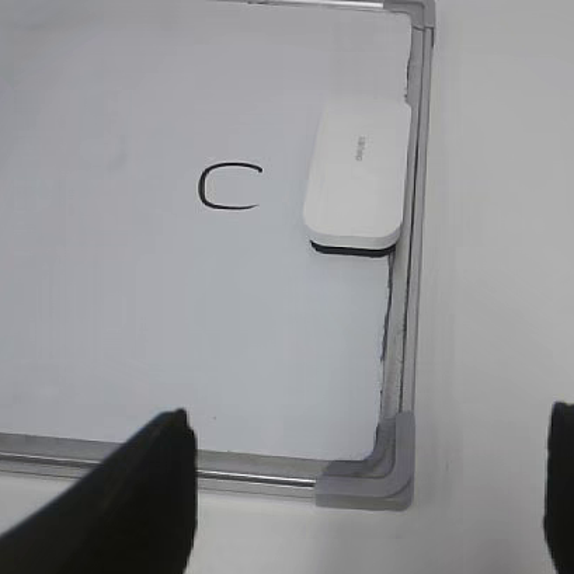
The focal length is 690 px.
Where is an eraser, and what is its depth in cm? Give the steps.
Location: (361, 171)
Edge pixels: (310, 165), (405, 174)
Apparent size = √((405 - 310)² + (174 - 165)²) = 95 px
Real size ≈ 6.1 cm
Depth = focal length · real size / apparent size = 690 · 6.1 / 95 = 44.3 cm
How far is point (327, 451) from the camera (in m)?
0.344
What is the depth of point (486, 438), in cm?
35.8
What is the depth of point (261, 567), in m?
0.318
